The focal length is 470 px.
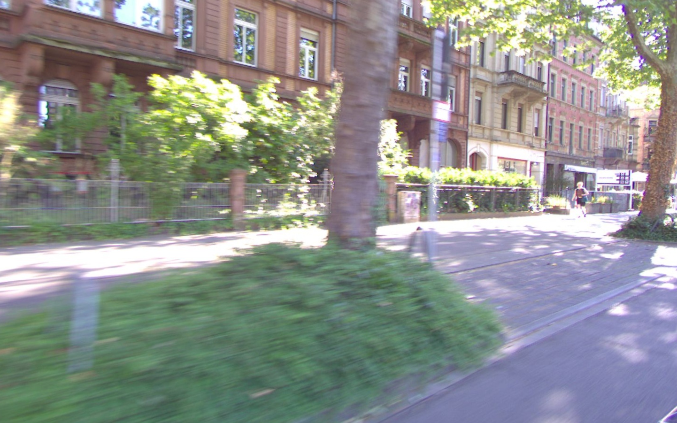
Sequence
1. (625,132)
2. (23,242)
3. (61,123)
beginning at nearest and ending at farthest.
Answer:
(23,242)
(61,123)
(625,132)

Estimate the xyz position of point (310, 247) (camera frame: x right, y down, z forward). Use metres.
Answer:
(-0.33, 0.39, 5.39)

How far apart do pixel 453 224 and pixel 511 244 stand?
14.9ft

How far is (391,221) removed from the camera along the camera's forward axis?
1499 centimetres

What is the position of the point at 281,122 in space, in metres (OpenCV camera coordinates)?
(-1.57, -2.36, 12.69)

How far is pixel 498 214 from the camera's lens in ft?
66.8

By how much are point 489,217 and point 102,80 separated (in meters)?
15.1

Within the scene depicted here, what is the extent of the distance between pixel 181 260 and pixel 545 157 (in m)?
36.6

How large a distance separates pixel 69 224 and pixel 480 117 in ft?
91.7

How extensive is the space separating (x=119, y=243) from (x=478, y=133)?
26640mm

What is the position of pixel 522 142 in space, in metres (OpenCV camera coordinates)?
(13.20, -4.87, 34.67)

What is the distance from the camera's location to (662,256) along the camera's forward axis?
11.5 meters

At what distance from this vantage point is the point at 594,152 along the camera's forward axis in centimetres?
4618

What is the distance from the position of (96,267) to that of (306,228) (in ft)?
10.9

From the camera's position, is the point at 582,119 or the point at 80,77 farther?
the point at 582,119

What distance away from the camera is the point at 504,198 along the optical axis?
21.5 metres

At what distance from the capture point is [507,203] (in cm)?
2108

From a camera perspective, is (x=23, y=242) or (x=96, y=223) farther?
(x=96, y=223)

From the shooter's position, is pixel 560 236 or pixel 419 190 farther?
pixel 419 190

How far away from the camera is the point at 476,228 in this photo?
1474cm

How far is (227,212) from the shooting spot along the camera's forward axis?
11.1 metres

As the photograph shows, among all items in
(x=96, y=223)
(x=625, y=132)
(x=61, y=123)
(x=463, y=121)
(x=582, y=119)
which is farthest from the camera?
(x=625, y=132)

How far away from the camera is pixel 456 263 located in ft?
27.5
